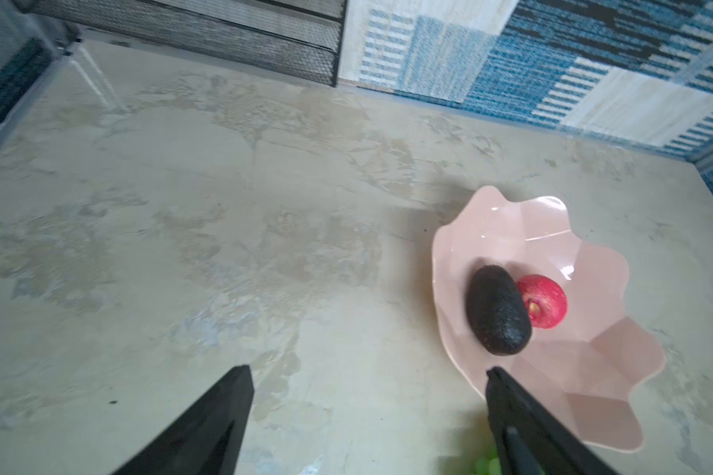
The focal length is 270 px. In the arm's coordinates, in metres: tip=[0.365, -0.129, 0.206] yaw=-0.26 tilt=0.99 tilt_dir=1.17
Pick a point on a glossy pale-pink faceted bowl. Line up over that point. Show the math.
Glossy pale-pink faceted bowl: pixel (581, 365)
Where the gripper would land: (323, 389)
Error right in the image ≈ 0.274 m
Error up in the image ≈ 0.019 m
Image right, in the arm's axes = (cos(yaw), sin(yaw)) = (cos(-0.26), sin(-0.26)) = (0.966, -0.257)
Image up, in the arm's axes = (-sin(yaw), cos(yaw)) = (0.257, 0.966)
Move = error right * image right + error up * image up = 0.274 * (0.966, -0.257) + 0.019 * (0.257, 0.966) = (0.270, -0.052) m
Goal = tip + move = (0.365, -0.129) + (0.270, -0.052) = (0.635, -0.181) m
Length of the move = sqrt(0.270^2 + (-0.052)^2) = 0.275 m
Lined up already (within 0.02 m)? 0.275 >= 0.02, so no
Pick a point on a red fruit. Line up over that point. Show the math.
Red fruit: pixel (544, 299)
Where the gripper would land: (323, 389)
Error right in the image ≈ 0.223 m
Error up in the image ≈ 0.076 m
Image right, in the arm's axes = (cos(yaw), sin(yaw)) = (cos(-0.26), sin(-0.26)) = (0.966, -0.257)
Image up, in the arm's axes = (-sin(yaw), cos(yaw)) = (0.257, 0.966)
Move = error right * image right + error up * image up = 0.223 * (0.966, -0.257) + 0.076 * (0.257, 0.966) = (0.235, 0.016) m
Goal = tip + move = (0.365, -0.129) + (0.235, 0.016) = (0.600, -0.113) m
Length of the move = sqrt(0.235^2 + 0.016^2) = 0.236 m
Lined up already (within 0.02 m)? 0.236 >= 0.02, so no
